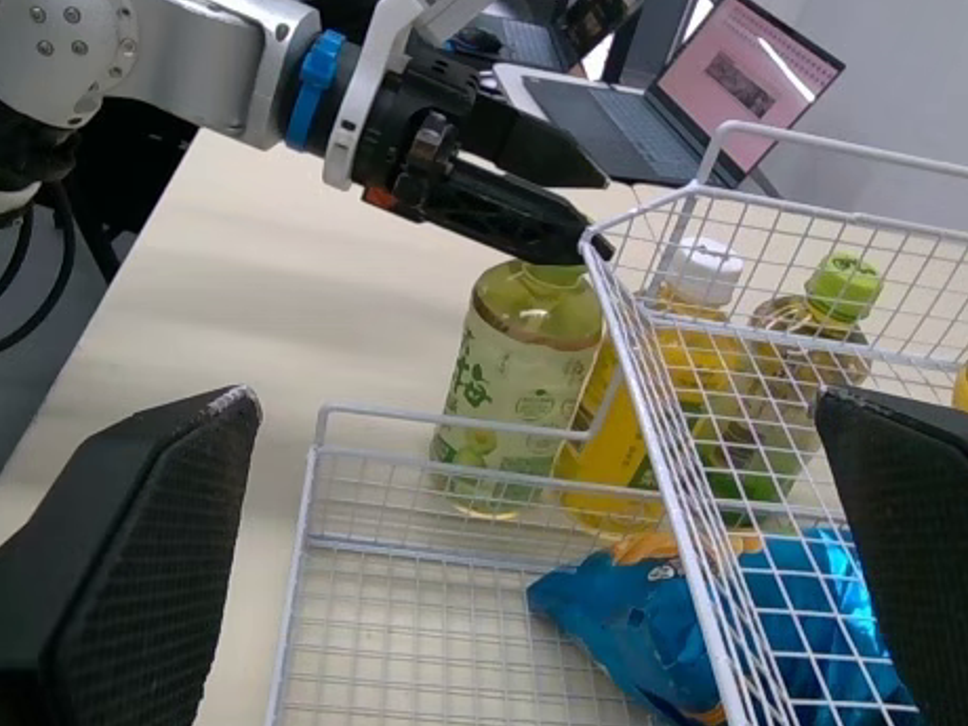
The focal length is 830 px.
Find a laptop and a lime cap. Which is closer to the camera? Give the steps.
Laptop: pixel (743, 66), depth ≈ 117.2 cm
Lime cap: pixel (842, 289), depth ≈ 35.1 cm
Comparison: 35.1 < 117.2
Closer: lime cap
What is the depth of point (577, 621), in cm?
31.1
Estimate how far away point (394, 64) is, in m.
0.310
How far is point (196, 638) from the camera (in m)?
0.080
